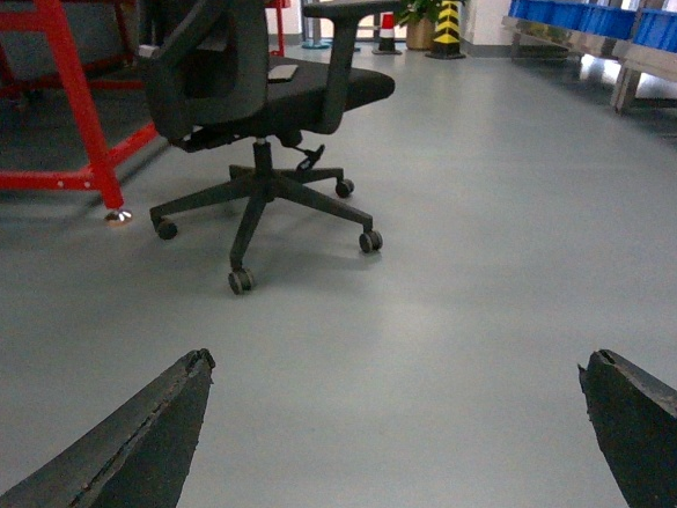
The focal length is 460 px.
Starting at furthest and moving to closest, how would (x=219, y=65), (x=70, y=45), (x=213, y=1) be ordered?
1. (x=70, y=45)
2. (x=219, y=65)
3. (x=213, y=1)

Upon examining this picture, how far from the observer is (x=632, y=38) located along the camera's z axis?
2.170 m

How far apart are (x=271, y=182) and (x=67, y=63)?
58.0 cm

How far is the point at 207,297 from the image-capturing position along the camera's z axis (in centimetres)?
109.3

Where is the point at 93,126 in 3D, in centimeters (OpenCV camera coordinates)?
(-67.2, -35.0, 128.6)

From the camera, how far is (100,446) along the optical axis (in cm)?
7.3

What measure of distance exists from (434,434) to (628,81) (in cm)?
245.8

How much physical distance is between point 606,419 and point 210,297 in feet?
3.501

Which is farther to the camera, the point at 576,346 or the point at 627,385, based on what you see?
the point at 576,346

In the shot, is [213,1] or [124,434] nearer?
[124,434]

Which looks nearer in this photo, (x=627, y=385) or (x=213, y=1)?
(x=627, y=385)

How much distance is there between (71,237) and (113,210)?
0.463 feet

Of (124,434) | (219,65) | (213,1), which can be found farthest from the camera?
(219,65)

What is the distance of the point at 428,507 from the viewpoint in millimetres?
656

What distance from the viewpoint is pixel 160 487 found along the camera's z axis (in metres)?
0.083

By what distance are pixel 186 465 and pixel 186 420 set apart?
10 mm

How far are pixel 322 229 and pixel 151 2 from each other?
0.697m

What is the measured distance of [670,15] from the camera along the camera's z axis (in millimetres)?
1945

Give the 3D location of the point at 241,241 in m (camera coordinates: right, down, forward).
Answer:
(-0.234, -0.030, 1.124)

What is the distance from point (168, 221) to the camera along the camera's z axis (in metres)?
1.323

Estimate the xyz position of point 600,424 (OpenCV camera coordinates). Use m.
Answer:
(0.053, 0.034, 0.091)

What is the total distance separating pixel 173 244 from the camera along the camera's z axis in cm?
130.9

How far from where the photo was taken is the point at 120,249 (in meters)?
1.294
